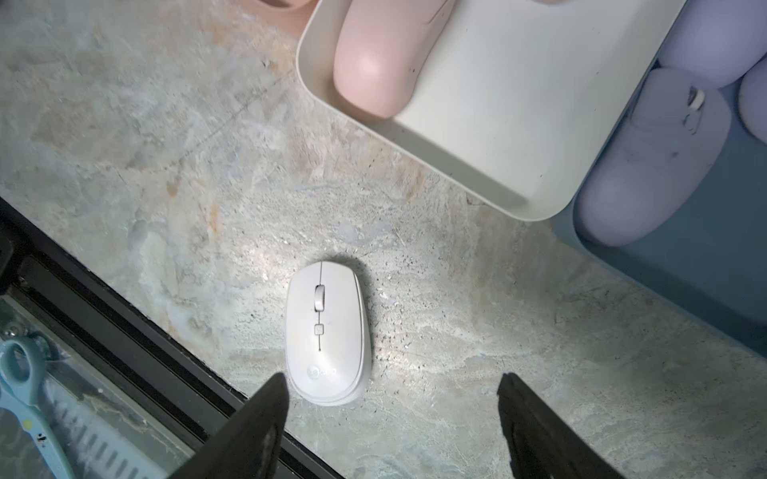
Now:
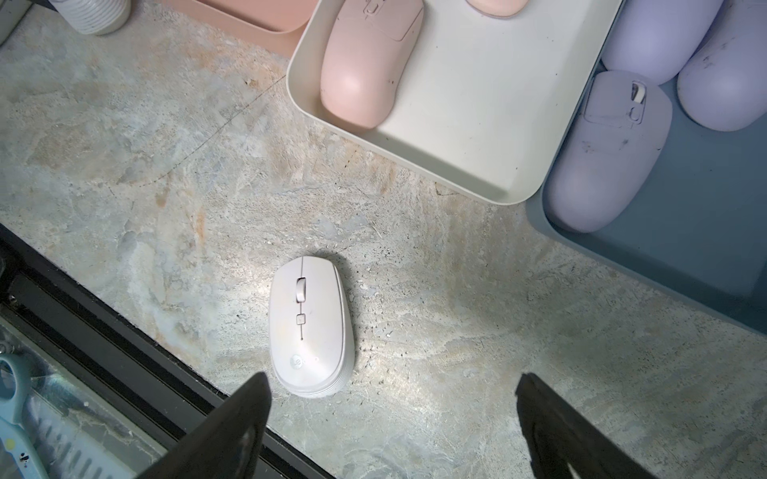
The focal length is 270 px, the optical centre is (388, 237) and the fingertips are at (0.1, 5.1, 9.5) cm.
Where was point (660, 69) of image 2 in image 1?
[723, 70]
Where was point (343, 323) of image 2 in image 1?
[362, 334]
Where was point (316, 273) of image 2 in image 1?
[335, 280]
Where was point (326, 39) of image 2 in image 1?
[343, 15]
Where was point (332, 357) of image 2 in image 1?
[350, 368]
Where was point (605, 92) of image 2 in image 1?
[658, 93]
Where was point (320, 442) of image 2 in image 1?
[332, 445]
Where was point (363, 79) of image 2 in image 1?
[382, 64]
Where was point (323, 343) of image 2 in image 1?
[341, 354]
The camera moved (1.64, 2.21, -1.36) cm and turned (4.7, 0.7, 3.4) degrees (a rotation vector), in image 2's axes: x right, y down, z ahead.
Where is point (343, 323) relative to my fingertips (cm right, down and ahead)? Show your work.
Same point in image 1: (362, 334)
Lens distortion: small
Corrected for the turn = (362, 334) rotated by (-4.7, -0.7, -3.4) degrees = (364, 361)
Parallax in y = 361 - 323 = 38 px
Pixels from centre = 361 - 237 = 124 px
Depth = (focal length * move down - pixels from centre * move ahead) / parallax = (270 * 2.21 - 124 * (-1.36)) / 38 = (596.7 - (-168.64)) / 38 = 765.34 / 38 = 20.1 cm
Right of the camera: about -3.4 cm
Down from the camera: about 6.0 cm
From the fingertips = (right, down, depth) - fingertips = (-3.4, 6.0, 20.1) - (0.1, 5.1, 9.5) = (-3.5, 0.9, 10.6) cm
Between the fingers? no
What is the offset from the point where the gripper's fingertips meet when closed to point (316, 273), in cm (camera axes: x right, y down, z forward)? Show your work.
Same point in image 1: (335, 280)
Lens distortion: small
Corrected for the turn = (335, 280) rotated by (-4.7, -0.7, -3.4) degrees = (334, 306)
Parallax in y = 306 - 273 = 33 px
Pixels from centre = 306 - 237 = 69 px
Depth = (focal length * move down - pixels from centre * move ahead) / parallax = (270 * 2.21 - 69 * (-1.36)) / 33 = (596.7 - (-93.84)) / 33 = 690.54 / 33 = 20.9 cm
Right of the camera: about -5.6 cm
Down from the camera: about 2.6 cm
From the fingertips = (right, down, depth) - fingertips = (-5.6, 2.6, 20.9) - (0.1, 5.1, 9.5) = (-5.7, -2.5, 11.4) cm
Between the fingers? no
